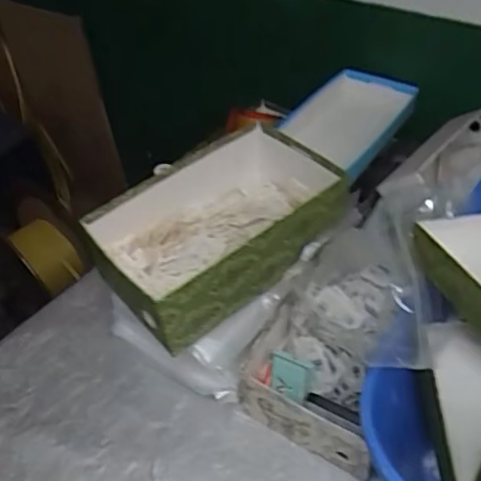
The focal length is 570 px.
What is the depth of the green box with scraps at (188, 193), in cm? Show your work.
Edge pixels: (126, 306), (326, 159)
True span ≈ 33.3 cm
Apparent span = √((326 − 126)² + (306 − 159)²) = 248 px
Distance = focal length × true span ÷ apparent span = 570 × 33.3 ÷ 248 = 76.5 cm
